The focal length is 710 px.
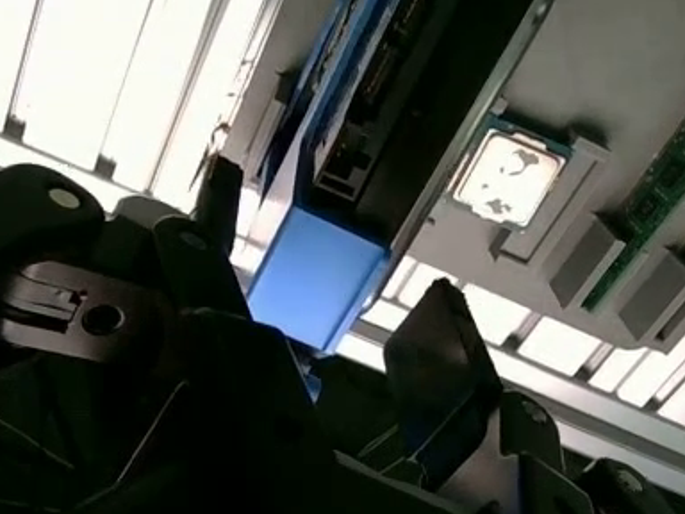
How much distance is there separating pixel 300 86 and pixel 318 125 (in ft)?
0.296

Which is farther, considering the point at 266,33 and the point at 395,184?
the point at 266,33

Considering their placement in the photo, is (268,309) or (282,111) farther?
(282,111)

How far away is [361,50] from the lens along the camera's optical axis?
146 mm

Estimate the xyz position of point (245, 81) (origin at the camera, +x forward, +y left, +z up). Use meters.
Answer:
(0.279, 0.038, 0.069)

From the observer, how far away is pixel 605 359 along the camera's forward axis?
342 mm

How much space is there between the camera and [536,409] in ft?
0.423

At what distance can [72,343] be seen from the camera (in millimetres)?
97

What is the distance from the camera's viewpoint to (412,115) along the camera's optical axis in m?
0.128

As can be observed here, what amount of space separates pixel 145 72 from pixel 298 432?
22.8cm

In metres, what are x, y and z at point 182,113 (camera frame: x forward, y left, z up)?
(0.283, 0.064, 0.058)

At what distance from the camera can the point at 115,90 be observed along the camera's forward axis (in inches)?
10.93

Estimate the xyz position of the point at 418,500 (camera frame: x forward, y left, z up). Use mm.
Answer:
(92, -10, -32)

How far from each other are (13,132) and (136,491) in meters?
0.254

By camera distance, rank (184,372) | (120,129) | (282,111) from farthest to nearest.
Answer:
(120,129) > (282,111) > (184,372)

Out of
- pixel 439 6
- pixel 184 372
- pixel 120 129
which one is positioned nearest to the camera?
pixel 184 372

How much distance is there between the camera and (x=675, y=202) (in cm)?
26.8

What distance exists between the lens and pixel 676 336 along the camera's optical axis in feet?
0.981

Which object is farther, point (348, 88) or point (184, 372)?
point (348, 88)

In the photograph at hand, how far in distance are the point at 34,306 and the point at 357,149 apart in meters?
0.064

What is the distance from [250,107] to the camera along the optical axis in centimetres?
27.6

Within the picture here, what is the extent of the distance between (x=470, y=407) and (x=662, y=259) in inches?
8.23
